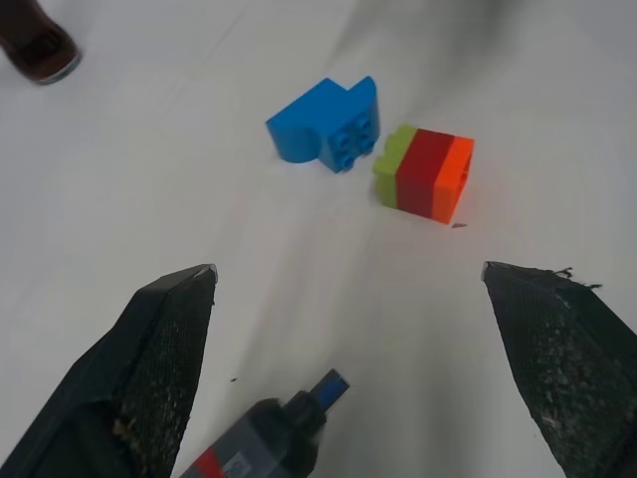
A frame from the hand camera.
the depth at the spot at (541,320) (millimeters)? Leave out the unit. 78
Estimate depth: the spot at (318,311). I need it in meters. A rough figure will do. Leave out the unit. 0.19
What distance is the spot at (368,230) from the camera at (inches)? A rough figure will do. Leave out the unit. 8
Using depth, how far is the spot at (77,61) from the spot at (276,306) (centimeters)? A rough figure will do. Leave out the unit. 34
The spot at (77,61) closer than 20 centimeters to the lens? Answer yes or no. no
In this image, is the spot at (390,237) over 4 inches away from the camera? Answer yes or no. yes
